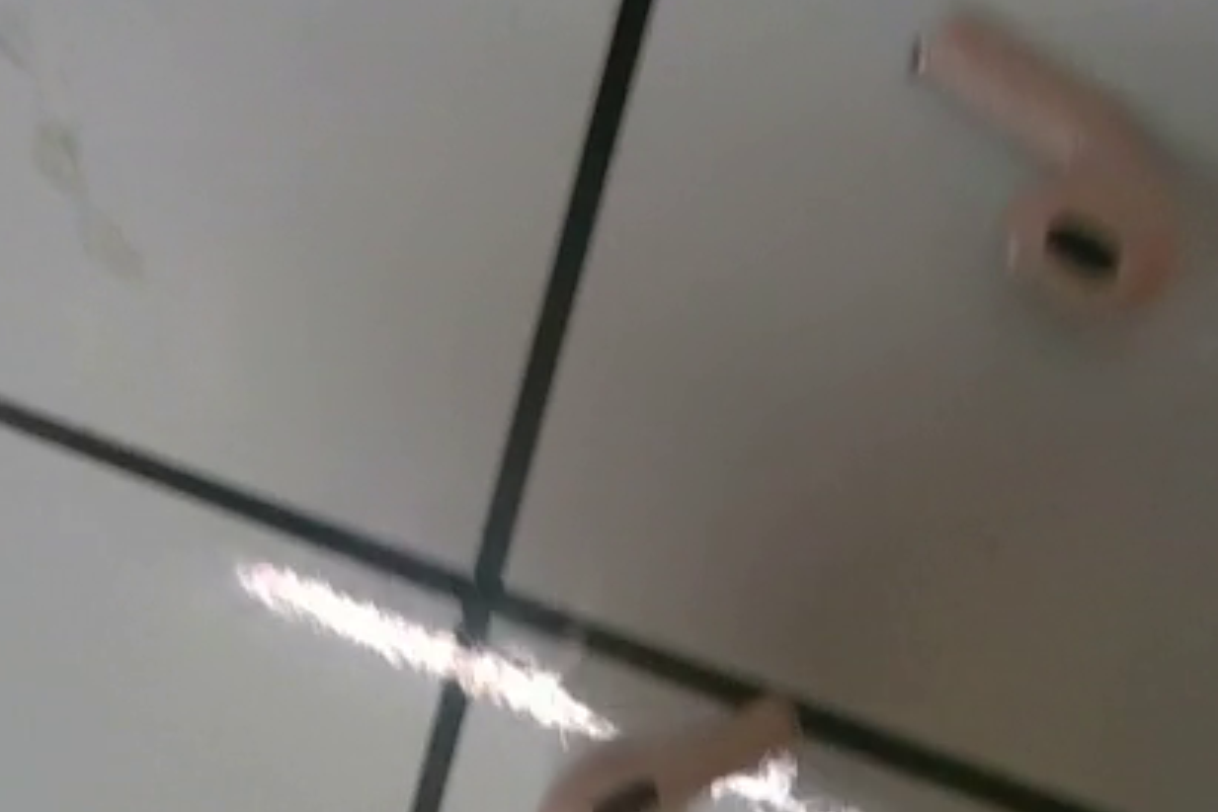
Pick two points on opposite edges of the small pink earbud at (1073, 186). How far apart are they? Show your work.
Physical size ≈ 3.1 cm
Edge pixels: (991, 21), (1132, 306)
Apparent size = √((1132 − 991)² + (306 − 21)²) = 318 px
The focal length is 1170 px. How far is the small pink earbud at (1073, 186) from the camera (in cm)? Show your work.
Distance from the camera = focal length × physical size / apparent size = 1170 × 3.1 / 318 = 11.4 cm
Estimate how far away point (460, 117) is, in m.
0.133
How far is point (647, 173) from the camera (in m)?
0.126
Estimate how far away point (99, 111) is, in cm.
15.2
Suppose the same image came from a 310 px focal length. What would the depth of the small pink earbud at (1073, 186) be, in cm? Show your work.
Distance from the camera = focal length × physical size / apparent size = 310 × 3.1 / 318 = 3.0 cm
